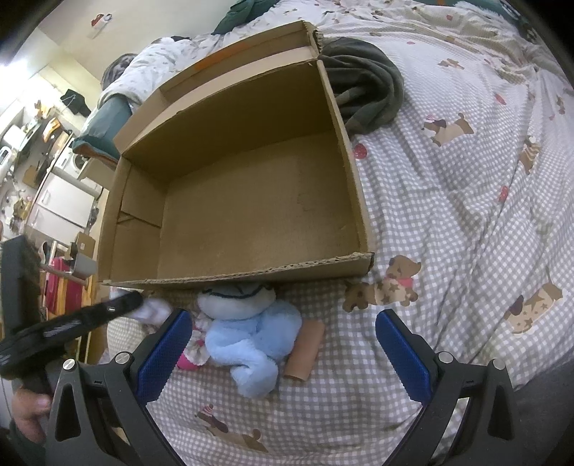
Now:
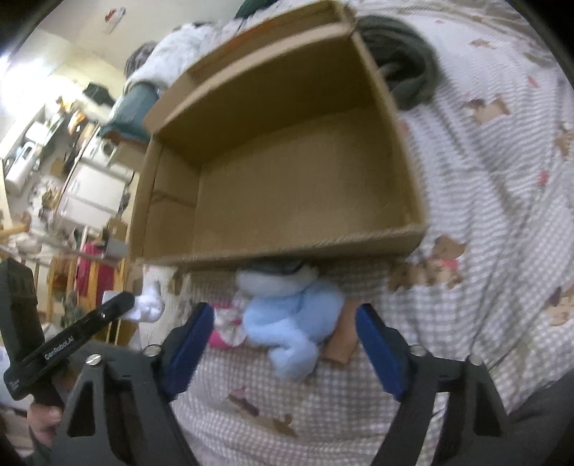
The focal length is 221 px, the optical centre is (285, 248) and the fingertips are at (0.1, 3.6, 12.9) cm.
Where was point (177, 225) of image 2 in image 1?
[142, 246]
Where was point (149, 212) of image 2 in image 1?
[117, 232]
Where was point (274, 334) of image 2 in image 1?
[235, 354]
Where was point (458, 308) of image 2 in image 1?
[413, 324]
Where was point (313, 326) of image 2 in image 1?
[272, 346]
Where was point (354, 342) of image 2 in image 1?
[312, 360]
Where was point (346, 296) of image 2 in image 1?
[303, 317]
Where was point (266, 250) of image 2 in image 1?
[223, 275]
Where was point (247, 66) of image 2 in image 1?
[216, 89]
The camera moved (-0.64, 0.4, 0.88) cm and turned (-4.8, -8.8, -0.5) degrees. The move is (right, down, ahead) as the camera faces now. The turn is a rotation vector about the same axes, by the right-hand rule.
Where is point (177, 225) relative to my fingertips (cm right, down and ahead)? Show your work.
Match in image 1: (142, 246)
Lens distortion: too large to triangulate
Depth by eye ≈ 28.2 cm
Right of the camera ≈ -15.1 cm
Down from the camera ≈ -3.3 cm
From the fingertips = (right, down, depth) − fingertips = (-15.1, -3.3, 28.2) − (0.1, 3.6, 12.9) = (-15.2, -6.9, 15.3) cm
Would closing now pinch that exact spot? no
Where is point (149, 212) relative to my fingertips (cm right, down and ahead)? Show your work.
Match in image 1: (117, 232)
Lens distortion: too large to triangulate
Depth by eye ≈ 24.3 cm
Right of the camera ≈ -17.4 cm
Down from the camera ≈ -4.7 cm
From the fingertips = (right, down, depth) − fingertips = (-17.4, -4.7, 24.3) − (0.1, 3.6, 12.9) = (-17.5, -8.3, 11.4) cm
Would closing now pinch that exact spot? no
